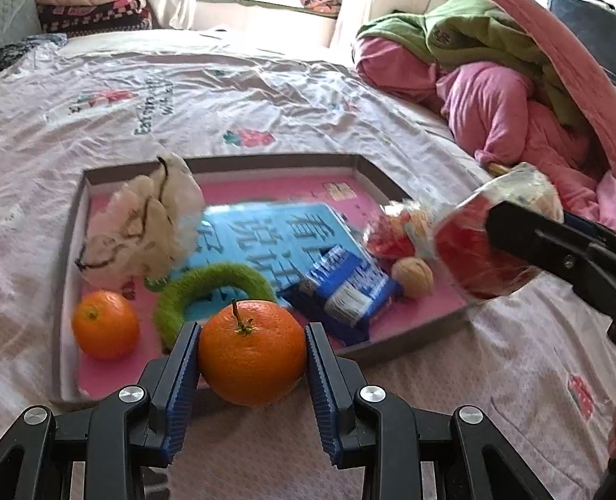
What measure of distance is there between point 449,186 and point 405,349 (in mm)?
329

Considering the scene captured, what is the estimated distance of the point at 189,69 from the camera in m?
0.60

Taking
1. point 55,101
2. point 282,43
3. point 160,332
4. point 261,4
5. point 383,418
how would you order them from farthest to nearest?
point 261,4, point 282,43, point 55,101, point 160,332, point 383,418

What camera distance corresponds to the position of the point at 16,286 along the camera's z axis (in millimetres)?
169

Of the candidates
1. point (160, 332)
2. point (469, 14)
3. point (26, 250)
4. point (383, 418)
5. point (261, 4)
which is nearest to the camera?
point (383, 418)

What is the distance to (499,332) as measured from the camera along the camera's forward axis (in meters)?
0.24

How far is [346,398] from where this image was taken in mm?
81

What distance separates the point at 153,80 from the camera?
20.96 inches

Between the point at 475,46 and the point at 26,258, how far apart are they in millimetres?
1001

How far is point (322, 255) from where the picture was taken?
0.27m

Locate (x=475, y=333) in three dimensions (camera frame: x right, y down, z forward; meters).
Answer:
(0.141, 0.068, 0.244)

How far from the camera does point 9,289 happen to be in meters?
0.16

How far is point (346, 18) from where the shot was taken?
2.42m

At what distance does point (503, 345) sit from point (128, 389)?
272 mm

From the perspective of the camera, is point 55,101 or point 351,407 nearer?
point 351,407

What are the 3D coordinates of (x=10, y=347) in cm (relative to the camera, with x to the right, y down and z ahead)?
(-18.5, 6.5, 14.0)

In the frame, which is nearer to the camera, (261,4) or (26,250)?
(26,250)

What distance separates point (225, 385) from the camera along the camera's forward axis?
9.8 cm

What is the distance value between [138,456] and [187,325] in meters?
0.05

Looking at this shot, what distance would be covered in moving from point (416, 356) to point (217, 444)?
0.469 ft

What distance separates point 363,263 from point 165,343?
5.55 inches

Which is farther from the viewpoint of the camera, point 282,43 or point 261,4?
point 261,4

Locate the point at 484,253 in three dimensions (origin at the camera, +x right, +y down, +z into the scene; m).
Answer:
(0.076, 0.002, 0.128)
